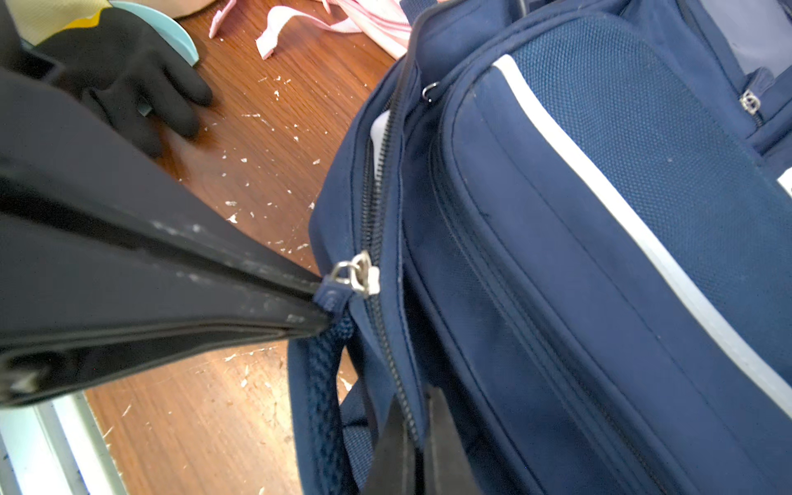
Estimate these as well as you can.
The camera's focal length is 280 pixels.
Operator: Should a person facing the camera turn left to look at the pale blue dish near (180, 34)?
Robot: No
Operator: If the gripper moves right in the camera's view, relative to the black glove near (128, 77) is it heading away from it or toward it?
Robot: Away from it
